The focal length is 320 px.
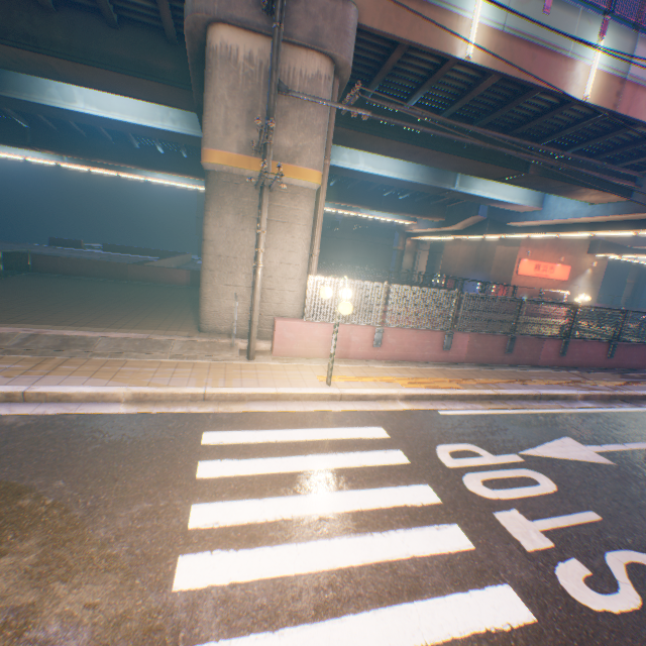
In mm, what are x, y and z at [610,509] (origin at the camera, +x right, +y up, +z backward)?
(4108, -2664, -4621)

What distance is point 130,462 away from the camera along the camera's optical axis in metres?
4.33

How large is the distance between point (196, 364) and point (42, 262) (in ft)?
46.2

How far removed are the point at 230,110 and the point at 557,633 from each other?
35.3 ft

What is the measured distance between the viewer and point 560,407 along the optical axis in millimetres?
8219

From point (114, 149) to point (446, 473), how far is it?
30885mm

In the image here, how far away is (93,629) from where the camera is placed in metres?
2.49

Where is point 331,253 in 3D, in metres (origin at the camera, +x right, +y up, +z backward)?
(1.43, 11.51, -53.78)

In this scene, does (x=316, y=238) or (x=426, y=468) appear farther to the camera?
(x=316, y=238)

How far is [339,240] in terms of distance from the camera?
52531mm

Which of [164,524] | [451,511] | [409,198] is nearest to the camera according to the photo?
[164,524]

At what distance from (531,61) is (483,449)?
12.8m

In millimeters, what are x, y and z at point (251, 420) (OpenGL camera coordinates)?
(-1269, -1738, -5762)

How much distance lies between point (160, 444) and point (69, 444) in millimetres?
1191

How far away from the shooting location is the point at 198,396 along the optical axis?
6.12 m

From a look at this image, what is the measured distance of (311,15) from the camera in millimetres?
8156

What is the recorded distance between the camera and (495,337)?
10297mm

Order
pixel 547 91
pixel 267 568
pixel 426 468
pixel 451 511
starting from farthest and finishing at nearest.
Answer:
pixel 547 91 > pixel 426 468 > pixel 451 511 > pixel 267 568

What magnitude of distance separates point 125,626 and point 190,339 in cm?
647

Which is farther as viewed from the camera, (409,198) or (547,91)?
(409,198)

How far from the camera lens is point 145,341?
313 inches

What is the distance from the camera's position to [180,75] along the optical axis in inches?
442

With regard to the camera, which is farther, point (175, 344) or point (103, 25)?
point (103, 25)
